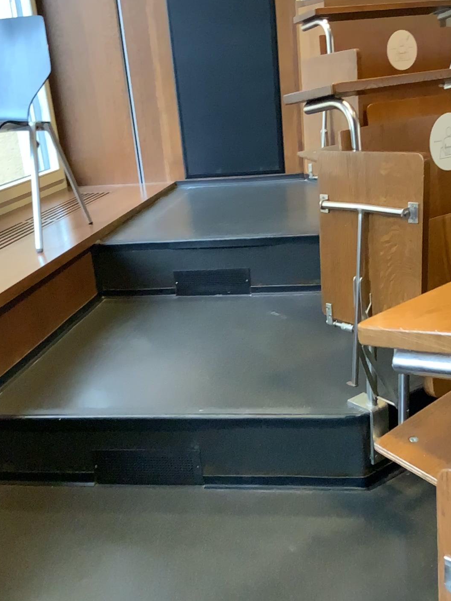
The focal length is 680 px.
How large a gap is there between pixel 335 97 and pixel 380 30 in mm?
519

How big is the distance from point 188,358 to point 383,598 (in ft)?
3.18

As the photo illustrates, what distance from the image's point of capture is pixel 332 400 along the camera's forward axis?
1.76 metres

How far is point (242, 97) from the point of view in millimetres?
3707

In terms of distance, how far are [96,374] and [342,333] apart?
748 mm

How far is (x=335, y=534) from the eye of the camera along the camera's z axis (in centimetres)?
158

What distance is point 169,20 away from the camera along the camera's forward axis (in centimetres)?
364

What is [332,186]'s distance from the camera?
61.4 inches

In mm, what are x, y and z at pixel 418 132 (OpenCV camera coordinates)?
(486, -423, 1704)

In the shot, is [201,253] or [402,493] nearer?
[402,493]

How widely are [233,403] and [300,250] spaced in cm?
98

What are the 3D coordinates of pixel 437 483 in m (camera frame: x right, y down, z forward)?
(0.21, 0.18, 0.68)

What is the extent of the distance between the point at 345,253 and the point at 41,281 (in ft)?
3.79

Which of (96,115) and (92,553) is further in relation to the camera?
(96,115)

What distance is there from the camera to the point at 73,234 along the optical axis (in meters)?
2.80

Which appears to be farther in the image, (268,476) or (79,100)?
(79,100)

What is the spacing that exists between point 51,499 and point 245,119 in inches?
99.0

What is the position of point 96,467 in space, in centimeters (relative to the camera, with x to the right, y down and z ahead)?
(-36, 46, 190)

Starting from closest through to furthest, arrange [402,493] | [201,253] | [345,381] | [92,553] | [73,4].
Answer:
[92,553] < [402,493] < [345,381] < [201,253] < [73,4]

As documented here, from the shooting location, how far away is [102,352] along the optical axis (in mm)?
2226

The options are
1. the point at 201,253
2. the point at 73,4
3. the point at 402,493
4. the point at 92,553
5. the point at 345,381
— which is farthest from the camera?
the point at 73,4

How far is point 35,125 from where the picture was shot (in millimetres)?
2578

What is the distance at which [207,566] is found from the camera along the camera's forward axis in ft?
4.96
